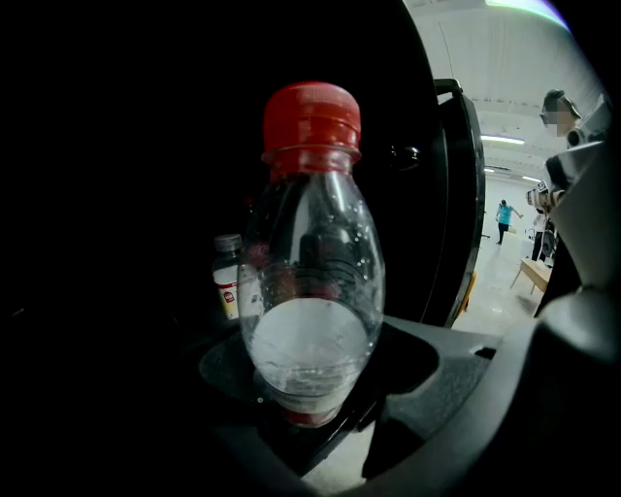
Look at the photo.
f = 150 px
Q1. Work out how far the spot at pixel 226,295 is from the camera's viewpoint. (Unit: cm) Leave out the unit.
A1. 18.3

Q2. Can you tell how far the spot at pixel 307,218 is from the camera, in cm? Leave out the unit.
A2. 5.4

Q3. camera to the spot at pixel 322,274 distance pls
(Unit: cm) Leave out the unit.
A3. 5.3

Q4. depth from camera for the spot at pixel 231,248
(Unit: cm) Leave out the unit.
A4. 19.3

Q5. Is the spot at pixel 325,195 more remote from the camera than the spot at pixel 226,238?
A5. Nope.

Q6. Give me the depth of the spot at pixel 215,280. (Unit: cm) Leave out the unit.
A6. 18.3

